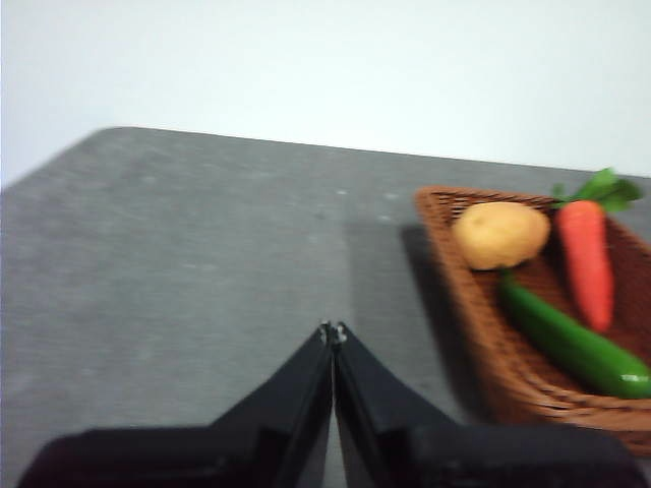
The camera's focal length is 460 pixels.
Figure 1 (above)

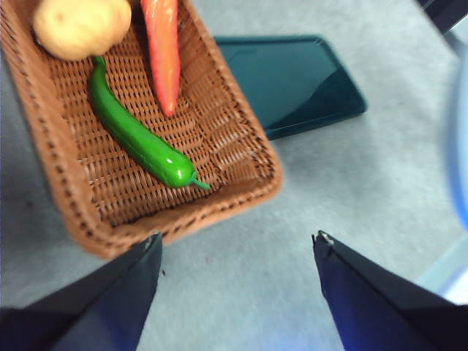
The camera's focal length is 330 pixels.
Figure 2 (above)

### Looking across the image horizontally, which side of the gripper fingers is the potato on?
left

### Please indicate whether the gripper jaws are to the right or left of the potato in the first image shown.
left

